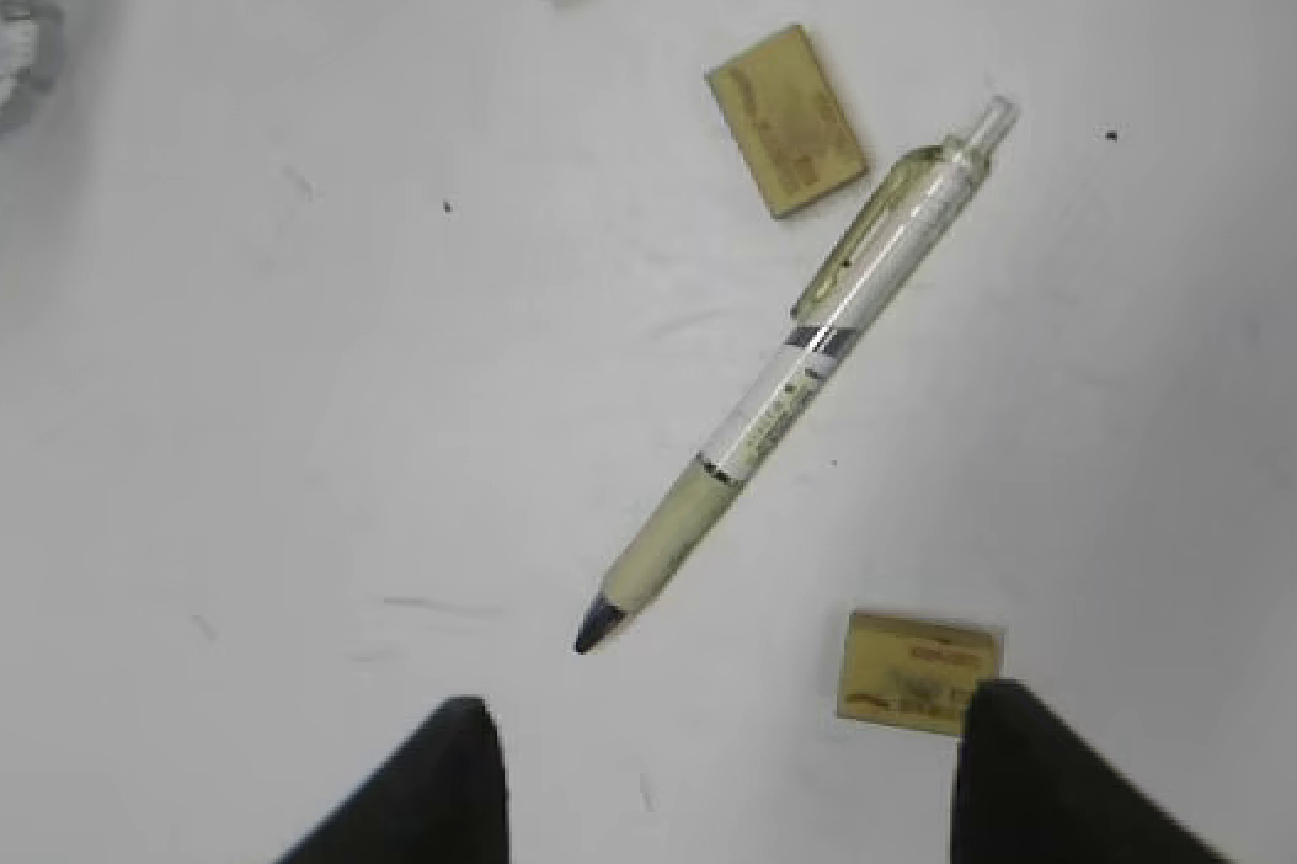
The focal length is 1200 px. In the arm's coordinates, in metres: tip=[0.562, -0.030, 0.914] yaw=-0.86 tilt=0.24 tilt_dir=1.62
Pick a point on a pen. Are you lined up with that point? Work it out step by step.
Pen: at (931, 183)
Spot straight below the gripper: (845, 465)
Error right in the picture ≈ 0.016 m
Error up in the picture ≈ 0.058 m
Picture right, in the arm's axes = (cos(yaw), sin(yaw)) = (cos(-0.86), sin(-0.86)) = (0.652, -0.758)
Picture up, in the arm's axes = (-sin(yaw), cos(yaw)) = (0.758, 0.652)
Move = error right · picture right + error up · picture up = 0.016 · (0.652, -0.758) + 0.058 · (0.758, 0.652) = (0.054, 0.026) m
New position = tip + move = (0.562, -0.030) + (0.054, 0.026) = (0.616, -0.004) m
Length of the move = √(0.054² + 0.026²) = 0.060 m
Lined up (within 0.02 m)? 0.060 ≥ 0.02, so no
